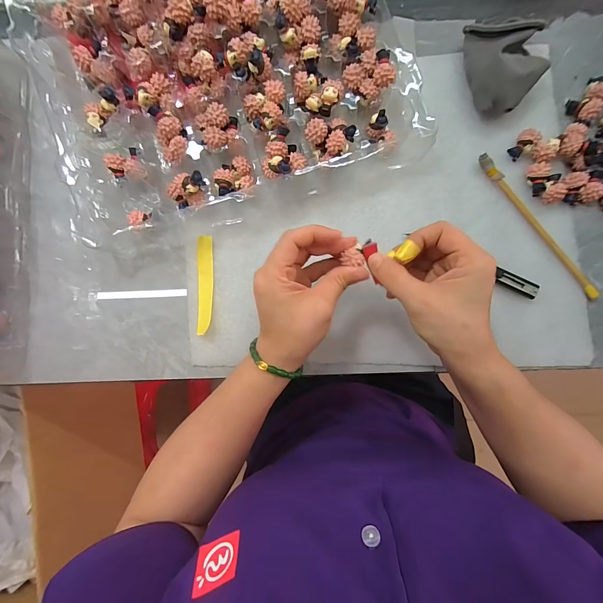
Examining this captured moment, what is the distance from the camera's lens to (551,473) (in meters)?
0.240

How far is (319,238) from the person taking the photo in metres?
0.234

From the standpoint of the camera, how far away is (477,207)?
33.6 centimetres

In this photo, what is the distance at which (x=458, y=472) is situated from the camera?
22.8 cm

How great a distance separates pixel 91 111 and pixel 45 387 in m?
0.320

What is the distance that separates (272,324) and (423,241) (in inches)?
5.02

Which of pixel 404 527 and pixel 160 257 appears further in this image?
pixel 160 257

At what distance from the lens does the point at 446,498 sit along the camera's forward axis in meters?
0.201

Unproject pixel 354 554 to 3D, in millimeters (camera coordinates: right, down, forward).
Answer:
(31, 148, 184)

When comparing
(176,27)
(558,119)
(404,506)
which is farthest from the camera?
(558,119)

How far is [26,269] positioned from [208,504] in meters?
0.306

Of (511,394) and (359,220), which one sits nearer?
(511,394)

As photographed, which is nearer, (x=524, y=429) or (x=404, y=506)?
(x=404, y=506)

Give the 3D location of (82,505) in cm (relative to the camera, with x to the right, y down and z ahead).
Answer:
(-27.9, 26.0, 40.0)

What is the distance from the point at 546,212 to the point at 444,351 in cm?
22.8

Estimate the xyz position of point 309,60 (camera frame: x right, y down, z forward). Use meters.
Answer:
(0.008, -0.230, 0.300)

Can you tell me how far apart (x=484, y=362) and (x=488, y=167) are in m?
0.222

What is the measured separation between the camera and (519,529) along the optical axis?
187 mm

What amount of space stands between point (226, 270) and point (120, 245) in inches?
4.64

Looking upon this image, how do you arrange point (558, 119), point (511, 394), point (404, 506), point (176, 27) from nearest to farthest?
point (404, 506) < point (511, 394) < point (176, 27) < point (558, 119)

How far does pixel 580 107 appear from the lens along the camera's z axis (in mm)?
332

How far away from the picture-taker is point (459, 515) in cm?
19.0

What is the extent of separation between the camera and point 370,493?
0.219 m
